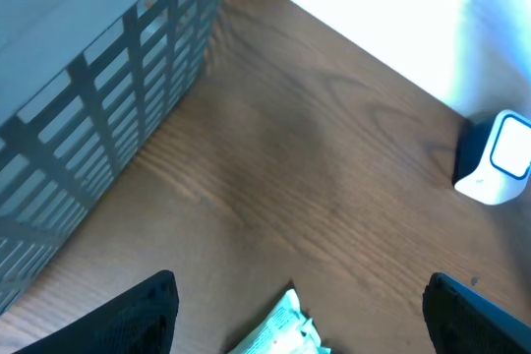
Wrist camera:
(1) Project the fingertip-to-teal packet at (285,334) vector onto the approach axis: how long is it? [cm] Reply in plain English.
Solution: It's 15.4 centimetres.
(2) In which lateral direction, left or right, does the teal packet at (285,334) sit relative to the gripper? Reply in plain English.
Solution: left
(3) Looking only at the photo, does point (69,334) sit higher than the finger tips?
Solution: No.
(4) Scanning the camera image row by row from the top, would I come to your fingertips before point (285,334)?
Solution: Yes.
